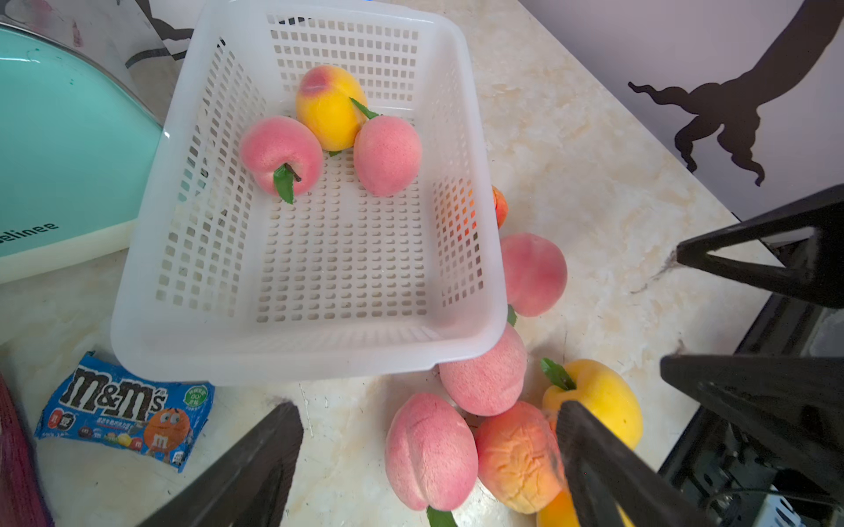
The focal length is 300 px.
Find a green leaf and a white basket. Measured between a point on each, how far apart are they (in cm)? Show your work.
Green leaf: at (555, 372), depth ≈ 29.2 cm
White basket: at (347, 282), depth ≈ 31.2 cm
Offset in the image plane ≈ 22.6 cm
Depth offset = 31.2 − 29.2 = 2.0 cm
Straight-line distance = √(offset in the image plane² + depth offset²) = √(22.6² + 2.0²) = 22.7 cm
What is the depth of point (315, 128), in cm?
31.6
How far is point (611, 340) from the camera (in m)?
0.350
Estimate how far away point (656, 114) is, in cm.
53.6
